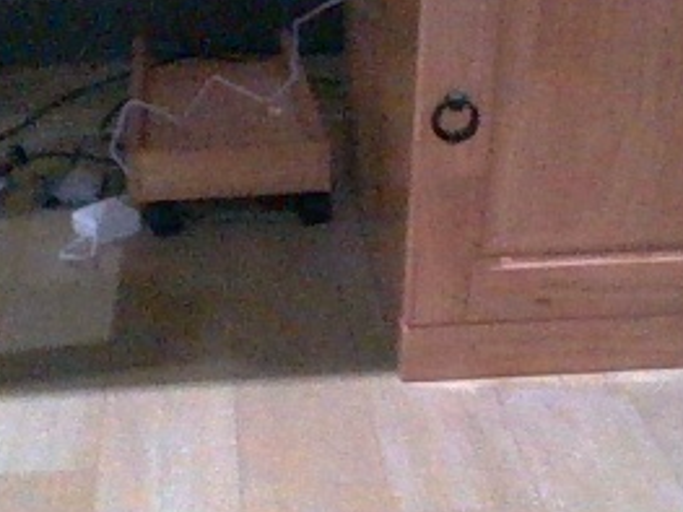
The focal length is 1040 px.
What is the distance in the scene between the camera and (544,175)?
93.7 cm

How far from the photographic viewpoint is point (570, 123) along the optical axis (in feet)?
3.00

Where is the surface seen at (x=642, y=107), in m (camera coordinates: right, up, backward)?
(0.260, 0.127, -0.911)

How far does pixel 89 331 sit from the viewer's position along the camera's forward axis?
3.629ft

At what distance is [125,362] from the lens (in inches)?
41.70

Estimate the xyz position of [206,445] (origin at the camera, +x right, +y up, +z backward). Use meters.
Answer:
(-0.125, -0.175, -0.946)

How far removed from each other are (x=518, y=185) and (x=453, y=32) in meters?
0.15

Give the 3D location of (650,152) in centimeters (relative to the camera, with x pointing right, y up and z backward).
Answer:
(27.3, 9.1, -93.1)

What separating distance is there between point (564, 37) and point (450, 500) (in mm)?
402

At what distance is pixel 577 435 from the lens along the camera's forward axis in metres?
0.95

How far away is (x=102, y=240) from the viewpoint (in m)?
1.27

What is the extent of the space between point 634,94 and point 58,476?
60.6cm

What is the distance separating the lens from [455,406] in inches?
39.05

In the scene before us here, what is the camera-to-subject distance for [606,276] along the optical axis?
98.7 cm

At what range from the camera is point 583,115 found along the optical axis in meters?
0.91

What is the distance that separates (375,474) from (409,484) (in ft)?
0.10
